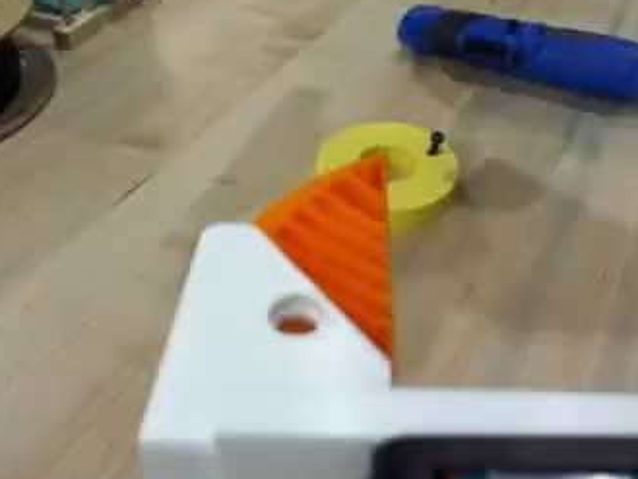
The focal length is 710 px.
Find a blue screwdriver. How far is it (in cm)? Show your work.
Location: (592, 64)
Opposite edges: (540, 82), (550, 25)
Size in pixels = √((550 − 540)² + (82 − 25)²) = 58 px
Real size ≈ 4.3 cm
Depth = focal length × real size / size in pixels = 710 × 4.3 / 58 = 52.6 cm
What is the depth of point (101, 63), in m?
0.55
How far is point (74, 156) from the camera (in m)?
0.46
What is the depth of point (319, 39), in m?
0.59
